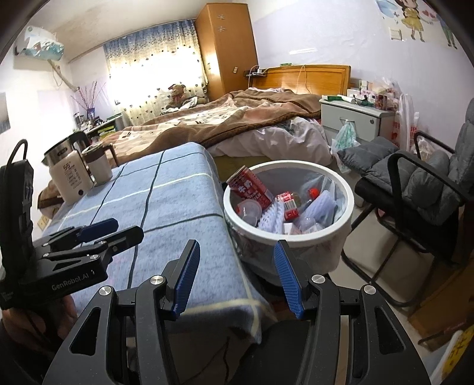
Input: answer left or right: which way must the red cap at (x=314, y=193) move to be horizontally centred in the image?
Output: left
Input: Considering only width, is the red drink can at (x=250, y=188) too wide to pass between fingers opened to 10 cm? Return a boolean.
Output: False
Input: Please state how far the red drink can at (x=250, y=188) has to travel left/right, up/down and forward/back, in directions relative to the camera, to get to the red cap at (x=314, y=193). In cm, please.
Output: 14.4 to the right, 0.6 down and 4.9 forward
